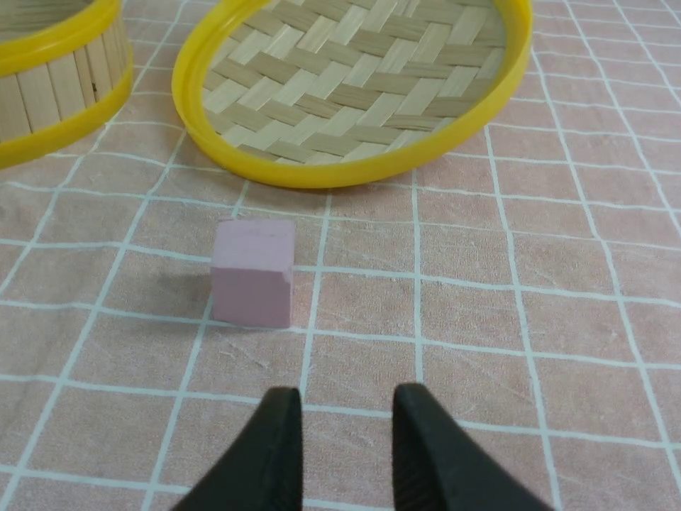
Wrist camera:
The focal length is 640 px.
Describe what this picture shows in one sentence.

A small pinkish-purple block sits on a checked cloth in front of a dark two-fingered gripper, with yellow-rimmed woven items behind it.

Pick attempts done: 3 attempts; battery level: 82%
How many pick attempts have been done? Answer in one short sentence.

3 attempts have been done.

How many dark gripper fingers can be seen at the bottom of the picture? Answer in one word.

Two

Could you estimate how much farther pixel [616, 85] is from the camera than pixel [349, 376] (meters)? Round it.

By about 0.22 metres.

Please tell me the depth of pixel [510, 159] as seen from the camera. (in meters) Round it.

The camera is 0.40 metres from pixel [510, 159].

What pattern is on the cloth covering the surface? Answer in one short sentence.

The cloth has a grid of pale lines on a pinkish-beige background.

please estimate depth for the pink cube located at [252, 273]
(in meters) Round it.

Depth: 0.26 metres.

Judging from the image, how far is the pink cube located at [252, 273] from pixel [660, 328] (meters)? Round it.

Around 0.19 metres.

